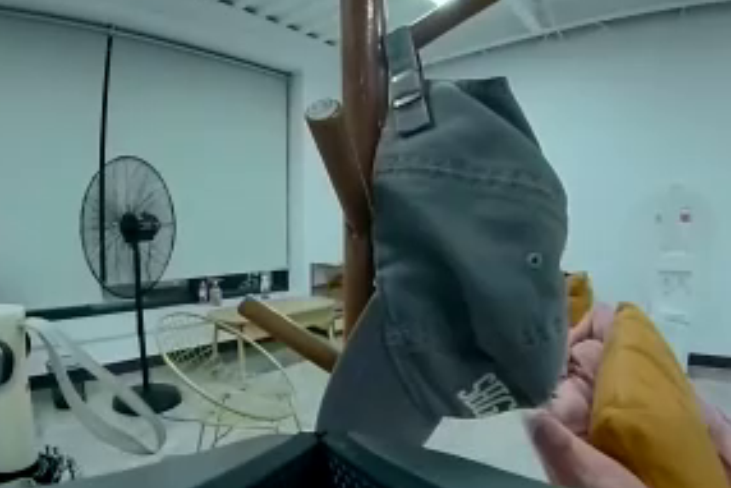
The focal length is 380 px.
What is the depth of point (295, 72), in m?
3.48
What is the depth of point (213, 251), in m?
3.11
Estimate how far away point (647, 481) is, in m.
0.25
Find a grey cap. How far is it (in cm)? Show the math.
Position in the image: (461, 330)
Edge pixels: (374, 246), (564, 288)
Span in the image = √((564 − 374)² + (288 − 246)²) = 195 px
Actual span ≈ 9.5 cm
Distance from the camera = focal length × actual span / span in the image = 380 × 9.5 / 195 = 18.5 cm
